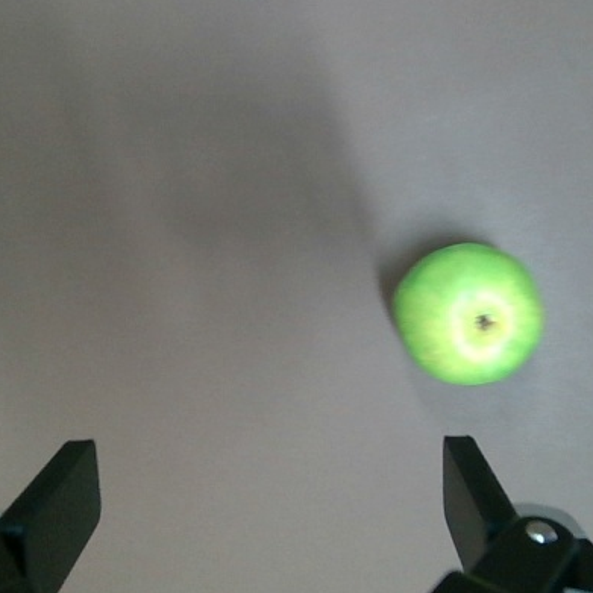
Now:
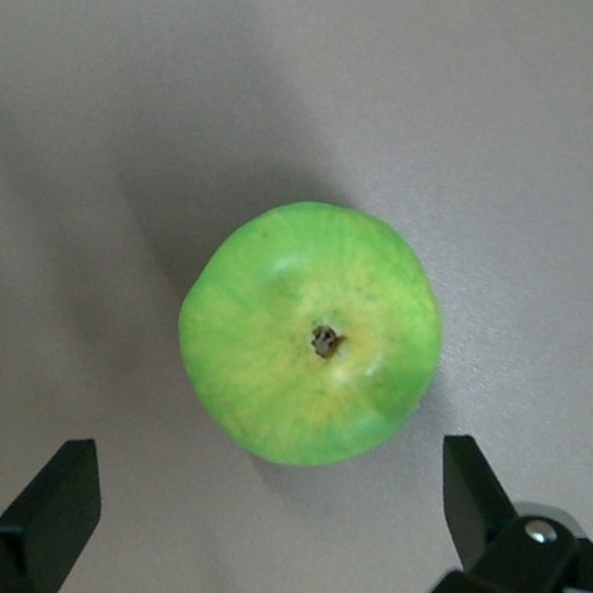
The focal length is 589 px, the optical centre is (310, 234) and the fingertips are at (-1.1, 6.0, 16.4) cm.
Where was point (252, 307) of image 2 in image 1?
[447, 300]
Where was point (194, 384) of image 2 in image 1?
[405, 334]
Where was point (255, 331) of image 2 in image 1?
[448, 313]
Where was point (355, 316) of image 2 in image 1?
[501, 312]
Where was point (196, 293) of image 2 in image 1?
[414, 288]
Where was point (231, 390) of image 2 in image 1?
[430, 340]
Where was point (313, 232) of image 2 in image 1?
[483, 266]
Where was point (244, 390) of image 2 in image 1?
[438, 341]
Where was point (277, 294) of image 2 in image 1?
[461, 295]
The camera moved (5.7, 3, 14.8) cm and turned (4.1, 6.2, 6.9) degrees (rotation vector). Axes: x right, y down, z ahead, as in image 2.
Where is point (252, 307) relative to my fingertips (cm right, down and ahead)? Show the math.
Same point in image 1: (447, 300)
Lens distortion: small
Corrected for the turn = (447, 300) rotated by (-4.1, -6.2, -6.9) degrees = (392, 328)
Shift in x = 392 - 252 = 140 px
Pixels from centre = 392 - 310 = 82 px
Depth = (focal length * move right - pixels from centre * move ahead) / shift = (589 * 5.7 - 82 * 14.8) / 140 = (3357.3 - 1213.6) / 140 = 2143.7 / 140 = 15.3 cm
Right of the camera = (x - centre x) * depth / focal length = (252 - 310) * 15.3 / 589 = -1.5 cm
Down from the camera = (y - centre y) * depth / focal length = (307 - 234) * 15.3 / 589 = 1.9 cm
From the fingertips = (right, down, depth) - fingertips = (-1.5, 1.9, 15.3) - (-1.1, 6.0, 16.4) = (-0.4, -4.1, -1.1) cm
Would closing now pinch that exact spot? no
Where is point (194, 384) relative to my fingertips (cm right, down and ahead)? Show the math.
Same point in image 1: (405, 334)
Lens distortion: small
Corrected for the turn = (405, 334) rotated by (-4.1, -6.2, -6.9) degrees = (355, 368)
Shift in x = 355 - 194 = 161 px
Pixels from centre = 355 - 310 = 45 px
Depth = (focal length * move right - pixels from centre * move ahead) / shift = (589 * 5.7 - 45 * 14.8) / 161 = (3357.3 - 666) / 161 = 2691.3 / 161 = 16.7 cm
Right of the camera = (x - centre x) * depth / focal length = (194 - 310) * 16.7 / 589 = -3.3 cm
Down from the camera = (y - centre y) * depth / focal length = (384 - 234) * 16.7 / 589 = 4.3 cm
From the fingertips = (right, down, depth) - fingertips = (-3.3, 4.3, 16.7) - (-1.1, 6.0, 16.4) = (-2.2, -1.7, 0.3) cm
Would closing now pinch that exact spot? maybe
